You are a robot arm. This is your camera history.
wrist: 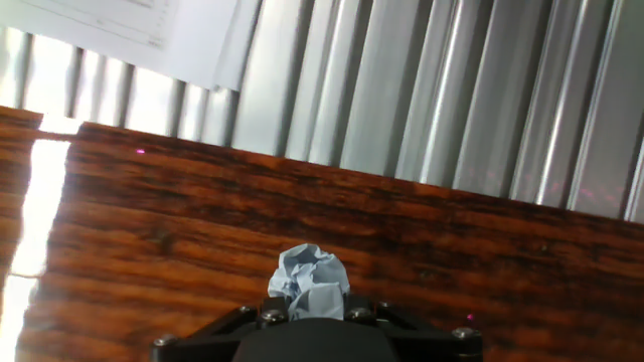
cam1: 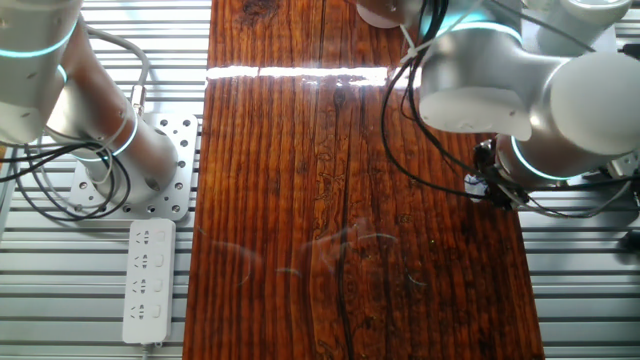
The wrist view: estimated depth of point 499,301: 0.318m
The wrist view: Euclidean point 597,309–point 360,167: 0.189m
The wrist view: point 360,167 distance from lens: 0.322m
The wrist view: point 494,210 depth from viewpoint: 0.315m
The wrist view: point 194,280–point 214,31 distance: 0.180m
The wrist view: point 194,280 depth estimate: 0.335m
